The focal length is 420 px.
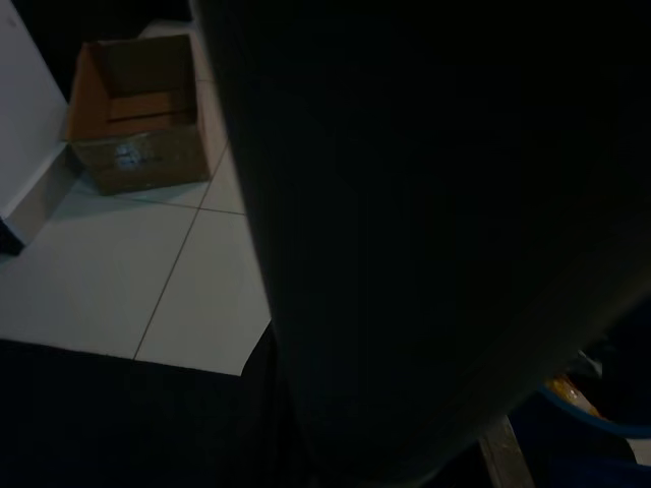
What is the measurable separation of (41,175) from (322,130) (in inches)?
45.69

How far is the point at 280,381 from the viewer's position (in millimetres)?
69

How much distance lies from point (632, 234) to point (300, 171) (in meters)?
0.033

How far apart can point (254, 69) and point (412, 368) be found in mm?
37

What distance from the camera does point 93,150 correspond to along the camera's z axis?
938 millimetres

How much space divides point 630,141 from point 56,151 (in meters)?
1.215

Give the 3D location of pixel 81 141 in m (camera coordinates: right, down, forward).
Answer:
(-0.556, -0.229, 0.918)

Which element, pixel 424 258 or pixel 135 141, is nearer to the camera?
pixel 424 258

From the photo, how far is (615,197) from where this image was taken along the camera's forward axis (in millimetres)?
39

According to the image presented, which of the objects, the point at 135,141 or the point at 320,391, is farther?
the point at 135,141

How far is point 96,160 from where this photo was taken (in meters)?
0.960

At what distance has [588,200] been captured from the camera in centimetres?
3.9

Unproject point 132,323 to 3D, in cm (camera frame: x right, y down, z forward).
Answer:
(-41.0, 17.1, 85.6)

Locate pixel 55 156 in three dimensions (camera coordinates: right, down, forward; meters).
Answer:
(-0.674, -0.215, 1.002)

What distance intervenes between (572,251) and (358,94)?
2.6cm

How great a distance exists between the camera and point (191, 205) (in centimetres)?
105.1

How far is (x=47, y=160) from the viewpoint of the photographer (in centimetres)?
98.4

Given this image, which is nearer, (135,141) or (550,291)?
(550,291)

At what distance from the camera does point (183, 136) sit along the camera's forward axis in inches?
38.29

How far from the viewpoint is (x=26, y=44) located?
2.907 ft

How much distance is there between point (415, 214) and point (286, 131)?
0.049 feet
